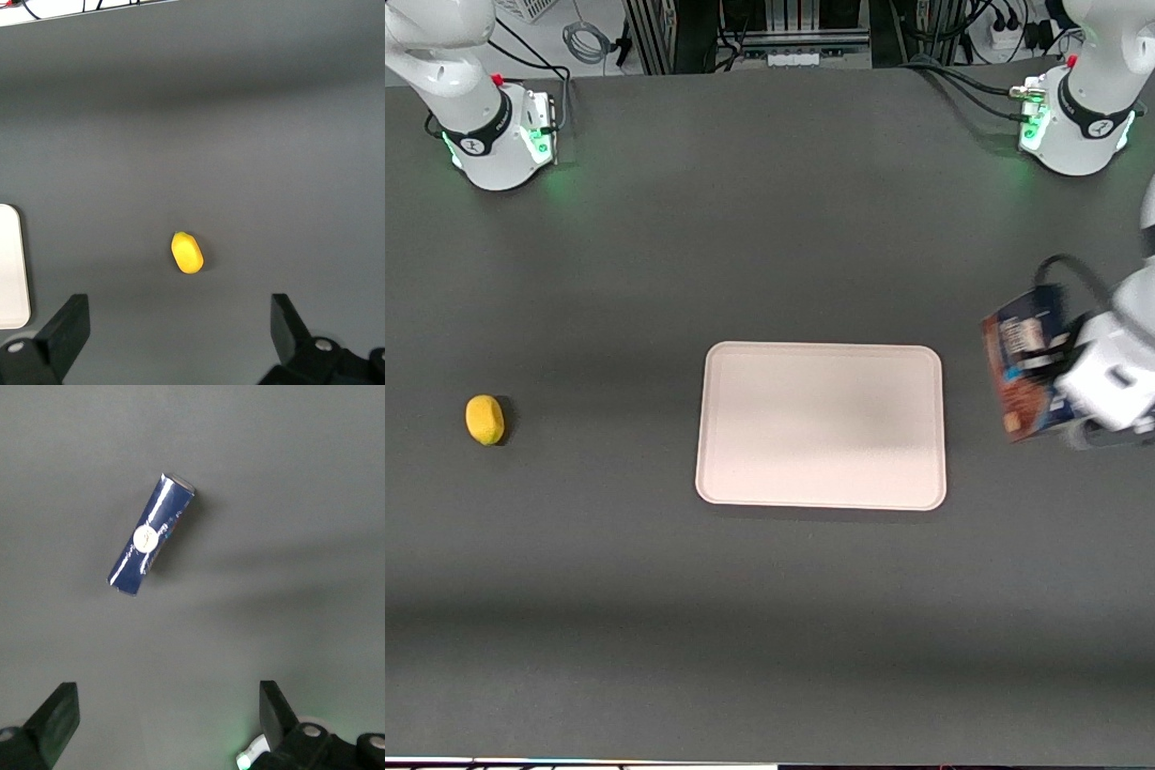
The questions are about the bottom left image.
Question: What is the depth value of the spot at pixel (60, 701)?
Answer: 0.129 meters.

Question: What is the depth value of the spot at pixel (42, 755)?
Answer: 0.110 meters.

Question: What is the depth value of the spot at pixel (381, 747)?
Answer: 0.092 meters.

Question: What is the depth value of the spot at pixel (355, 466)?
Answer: 0.198 meters.

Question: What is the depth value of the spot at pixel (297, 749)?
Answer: 0.092 meters.

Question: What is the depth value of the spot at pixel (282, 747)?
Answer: 0.093 meters.

